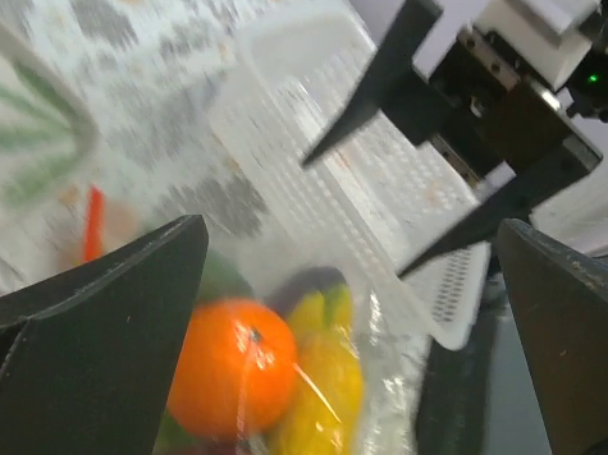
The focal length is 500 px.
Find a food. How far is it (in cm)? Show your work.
Pixel: (234, 376)
Edge pixels: (219, 437), (256, 302)
Span in pixels = sqrt((256 - 219)^2 + (437 - 302)^2) = 140 px
Physical span ≈ 7.1 cm
Distance = focal length * physical span / span in pixels = 500 * 7.1 / 140 = 25.4 cm
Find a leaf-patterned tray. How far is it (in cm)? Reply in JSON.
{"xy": [24, 133], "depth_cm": 33.3}
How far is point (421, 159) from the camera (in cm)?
65.1
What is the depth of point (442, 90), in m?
0.310
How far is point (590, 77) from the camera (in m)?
0.362
